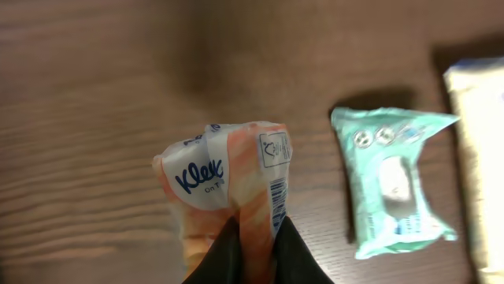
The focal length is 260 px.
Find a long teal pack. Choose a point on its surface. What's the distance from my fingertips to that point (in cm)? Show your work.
Where the fingertips would meet: pixel (251, 233), depth ≈ 9.5 cm
Long teal pack: pixel (383, 134), depth ≈ 18.8 cm
Ahead = object depth - fingertip depth = 18.8 - 9.5 = 9.3 cm
Right of the fingertips ≈ 9.7 cm
Down from the fingertips ≈ -4.0 cm
Total distance = √(ahead² + right² + down²) = √(9.3² + 9.7² + (-4.0)²) = 14.0 cm
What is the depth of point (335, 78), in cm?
21.8
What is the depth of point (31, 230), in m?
0.226
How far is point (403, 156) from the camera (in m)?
0.185
